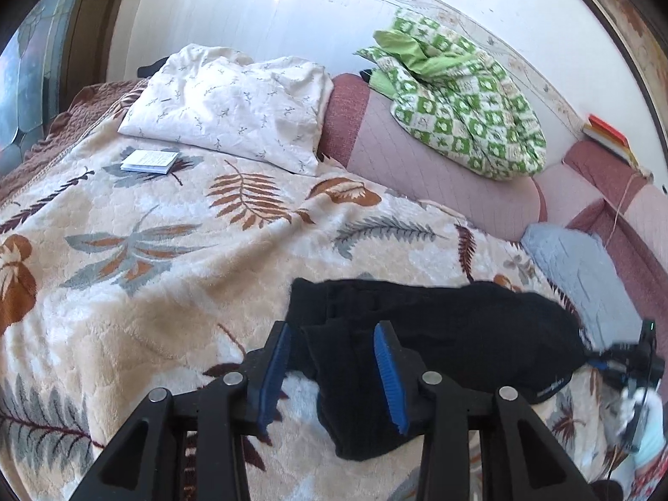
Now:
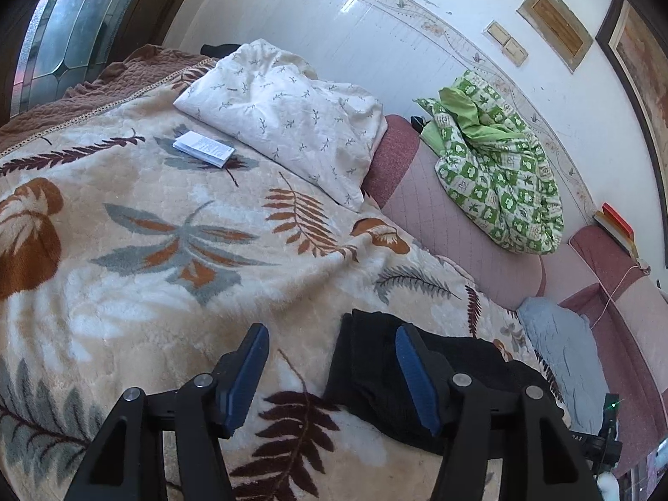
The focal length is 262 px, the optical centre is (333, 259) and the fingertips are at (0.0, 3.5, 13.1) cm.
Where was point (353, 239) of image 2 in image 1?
[305, 203]
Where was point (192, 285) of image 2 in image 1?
[126, 281]
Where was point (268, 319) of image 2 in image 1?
[201, 296]
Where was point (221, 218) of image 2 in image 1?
[165, 217]
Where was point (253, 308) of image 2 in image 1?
[180, 288]
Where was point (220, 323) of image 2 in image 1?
[147, 308]
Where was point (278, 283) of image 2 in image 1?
[208, 261]
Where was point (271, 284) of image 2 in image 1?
[199, 264]
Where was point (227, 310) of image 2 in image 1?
[153, 295]
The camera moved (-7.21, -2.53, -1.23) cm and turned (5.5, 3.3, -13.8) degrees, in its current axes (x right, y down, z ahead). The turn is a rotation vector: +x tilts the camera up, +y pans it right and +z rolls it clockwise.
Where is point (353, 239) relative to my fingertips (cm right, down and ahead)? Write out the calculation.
Match in image 1: (305, 203)
Lens distortion: small
Corrected for the turn = (305, 203) rotated by (-5.5, -3.3, 13.8) degrees = (301, 222)
Shift in x = 301 − 353 = -52 px
Pixels from centre = 301 − 333 = -32 px
Depth = (focal length × move right − pixels from centre × move ahead) ÷ shift = (262 × (-7.21) − (-32) × (-1.23)) ÷ (-52) = (-1889.02 − 39.36) ÷ (-52) = -1928.38 ÷ (-52) = 37.1 cm
Right of the camera ≈ 3.0 cm
Down from the camera ≈ -2.8 cm
Offset = (right, down, depth) − fingertips = (3.0, -2.8, 37.1) − (0.0, 3.5, 13.1) = (3.0, -6.3, 24.0) cm
If I closed now, would that point be between the fingertips? no
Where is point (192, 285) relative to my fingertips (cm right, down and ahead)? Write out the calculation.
Match in image 1: (126, 281)
Lens distortion: too large to triangulate
Estimated depth ≈ 15.4 cm
Right of the camera ≈ -9.2 cm
Down from the camera ≈ 1.7 cm
Offset = (right, down, depth) − fingertips = (-9.2, 1.7, 15.4) − (0.0, 3.5, 13.1) = (-9.2, -1.8, 2.3) cm
If I closed now, would that point be between the fingertips? no
